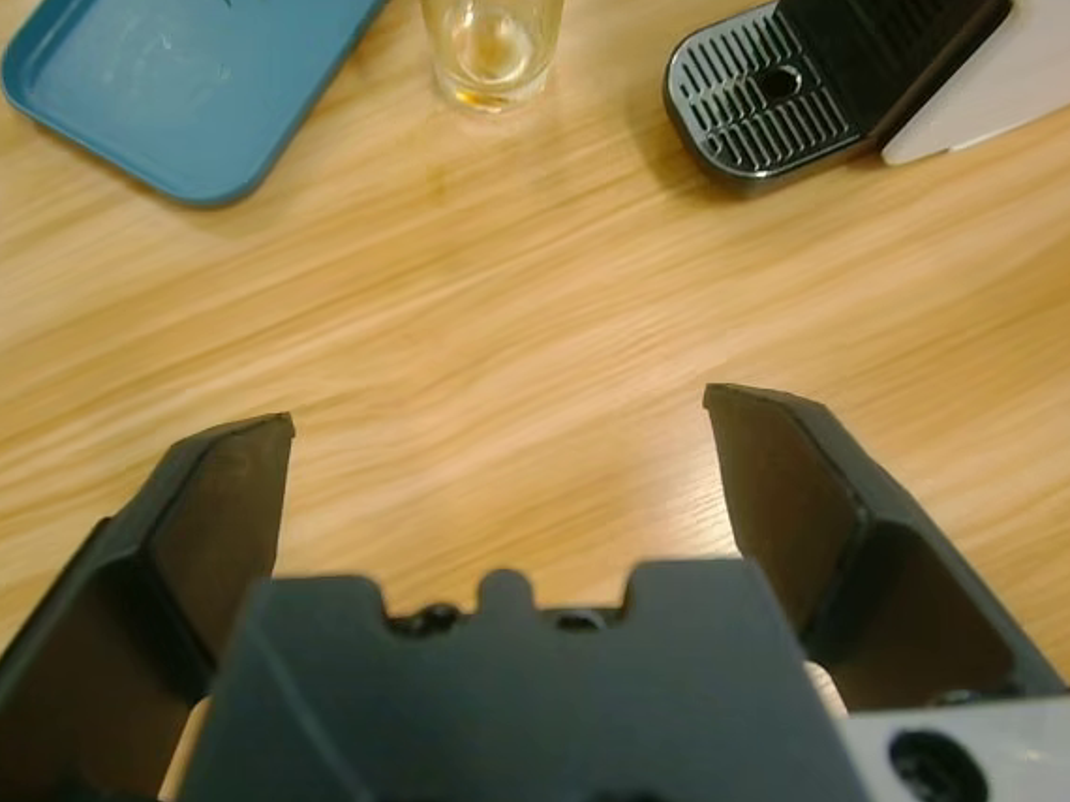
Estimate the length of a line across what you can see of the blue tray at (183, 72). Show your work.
True span ≈ 17.9 cm
Edge pixels: (2, 86), (325, 86)
Span in pixels = 325 − 2 = 323 px
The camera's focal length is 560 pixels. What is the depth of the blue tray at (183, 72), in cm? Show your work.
Depth = focal length × true span / span in pixels = 560 × 17.9 / 323 = 31.0 cm
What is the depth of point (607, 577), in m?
0.27
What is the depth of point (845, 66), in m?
0.26
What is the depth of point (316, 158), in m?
0.30
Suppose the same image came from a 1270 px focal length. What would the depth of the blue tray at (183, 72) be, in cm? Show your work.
Depth = focal length × true span / span in pixels = 1270 × 17.9 / 323 = 70.4 cm
